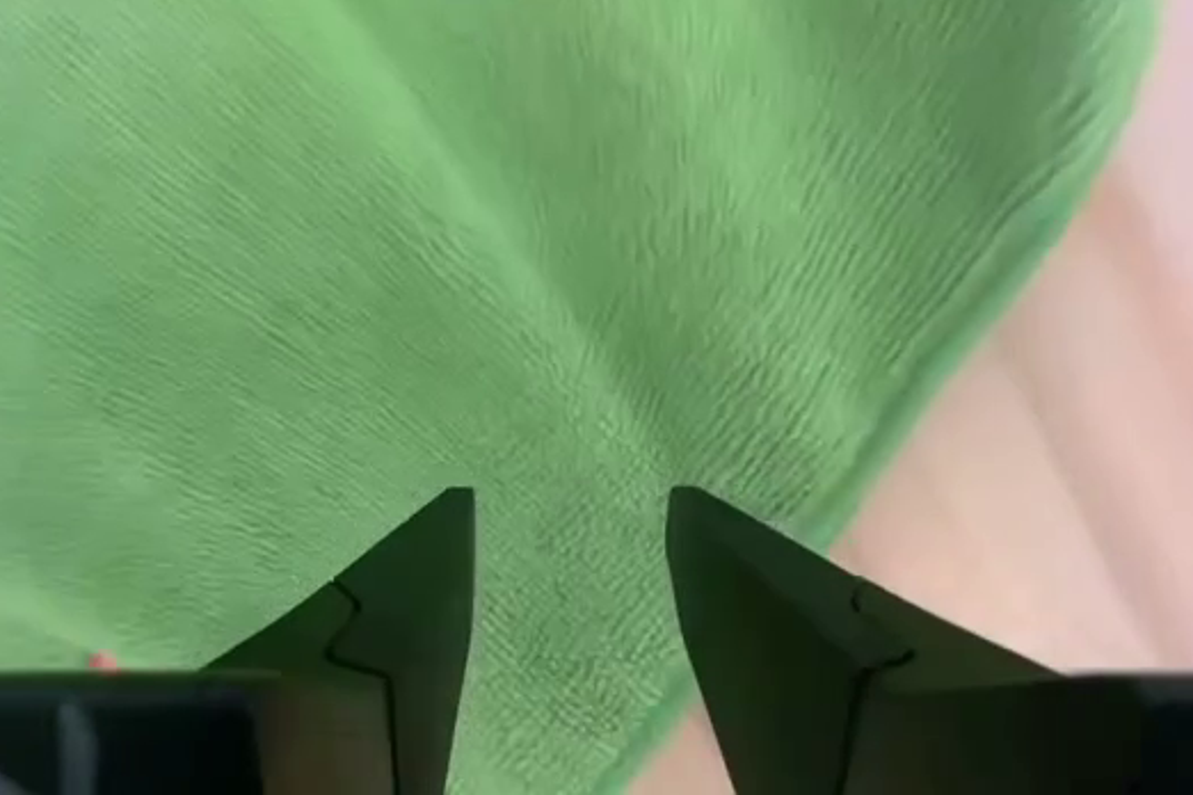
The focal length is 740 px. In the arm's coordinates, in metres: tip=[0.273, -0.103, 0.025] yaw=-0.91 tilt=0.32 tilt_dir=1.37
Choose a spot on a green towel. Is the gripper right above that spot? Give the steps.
Green towel: pixel (282, 247)
Going straight down, the gripper lands at: (603, 468)
Error right in the picture ≈ -0.059 m
Error up in the picture ≈ 0.040 m
Picture right, in the arm's axes = (cos(yaw), sin(yaw)) = (cos(-0.91), sin(-0.91)) = (0.614, -0.790)
Picture up, in the arm's axes = (-sin(yaw), cos(yaw)) = (0.790, 0.614)
Move = error right × picture right + error up × picture up = -0.059 × (0.614, -0.790) + 0.040 × (0.790, 0.614) = (-0.005, 0.071) m
New position = tip + move = (0.273, -0.103) + (-0.005, 0.071) = (0.268, -0.032) m
Length of the move = √((-0.005)² + 0.071²) = 0.071 m
Lined up (within 0.02 m)? 0.071 ≥ 0.02, so no
